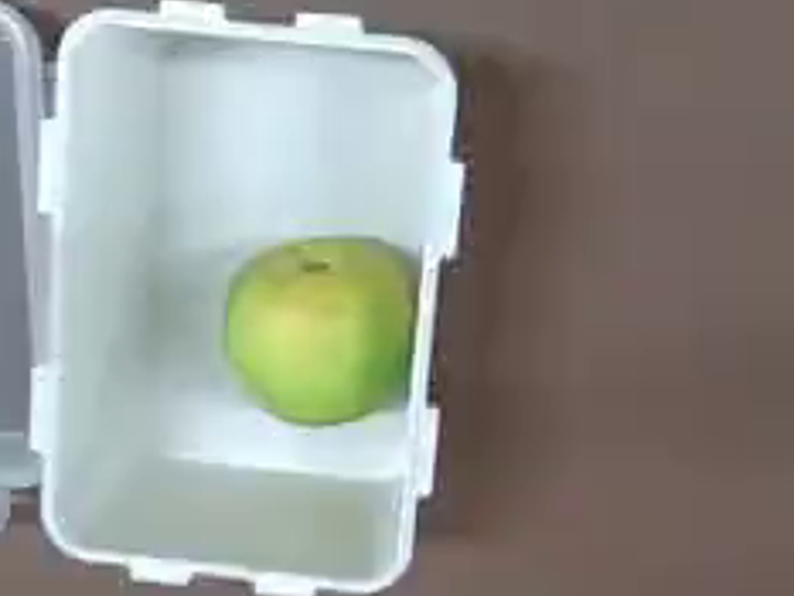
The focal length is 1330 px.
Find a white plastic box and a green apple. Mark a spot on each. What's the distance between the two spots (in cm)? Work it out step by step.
White plastic box: pixel (253, 519), depth ≈ 57.8 cm
Green apple: pixel (322, 328), depth ≈ 50.2 cm
Gap in the image plane ≈ 9.4 cm
Depth gap = 57.8 − 50.2 = 7.6 cm
Distance = √(gap in the image plane² + depth gap²) = √(9.4² + 7.6²) = 12.1 cm
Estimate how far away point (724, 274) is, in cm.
59.7
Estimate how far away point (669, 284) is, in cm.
59.9
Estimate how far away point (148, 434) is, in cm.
61.2
